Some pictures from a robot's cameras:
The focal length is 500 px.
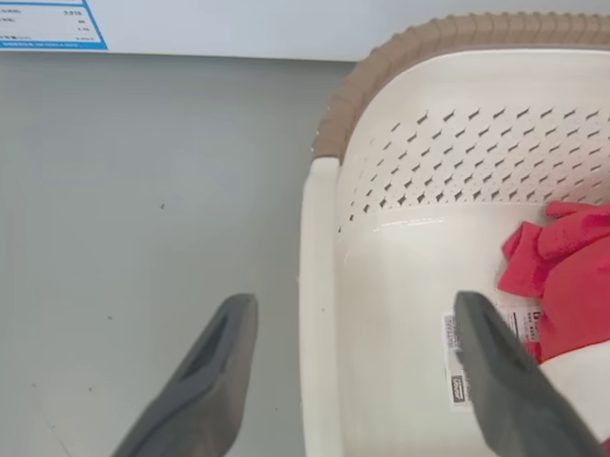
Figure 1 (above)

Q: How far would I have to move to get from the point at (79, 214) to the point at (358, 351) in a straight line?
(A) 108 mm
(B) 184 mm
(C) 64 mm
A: (B)
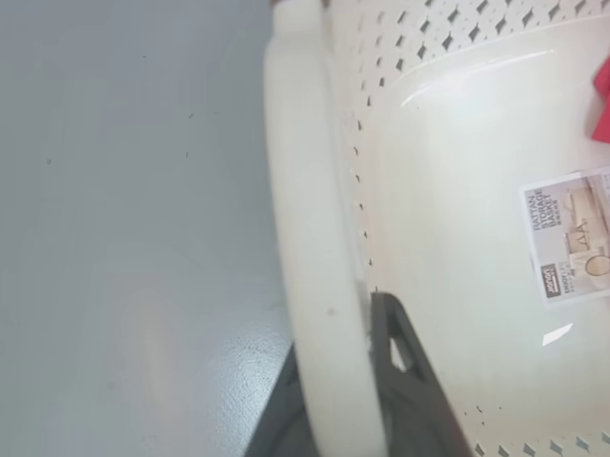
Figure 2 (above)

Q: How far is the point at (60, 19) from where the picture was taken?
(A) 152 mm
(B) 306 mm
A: (B)
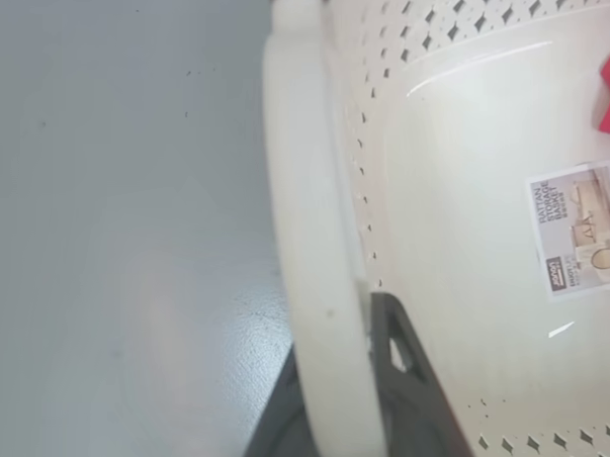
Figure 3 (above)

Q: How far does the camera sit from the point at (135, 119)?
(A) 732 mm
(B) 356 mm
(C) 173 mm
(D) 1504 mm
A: (B)
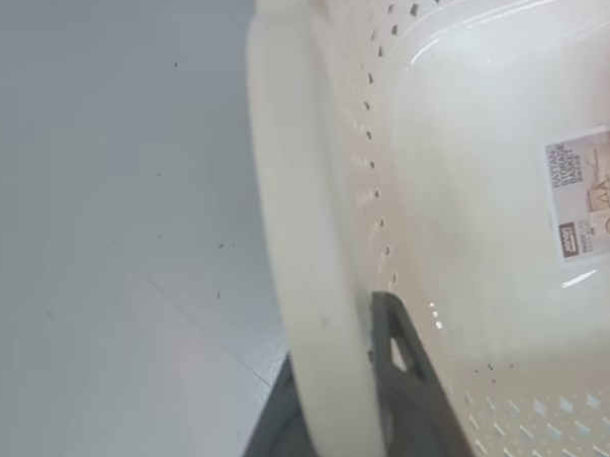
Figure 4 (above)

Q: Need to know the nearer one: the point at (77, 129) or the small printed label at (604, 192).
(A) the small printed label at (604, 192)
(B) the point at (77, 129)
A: (A)
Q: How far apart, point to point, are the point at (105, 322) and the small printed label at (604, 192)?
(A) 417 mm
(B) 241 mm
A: (B)
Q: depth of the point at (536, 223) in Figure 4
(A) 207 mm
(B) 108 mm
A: (A)
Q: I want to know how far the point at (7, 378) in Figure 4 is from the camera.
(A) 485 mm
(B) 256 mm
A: (B)
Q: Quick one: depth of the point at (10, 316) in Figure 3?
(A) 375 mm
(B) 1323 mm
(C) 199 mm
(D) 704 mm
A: (A)
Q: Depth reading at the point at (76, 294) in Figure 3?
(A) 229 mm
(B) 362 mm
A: (B)
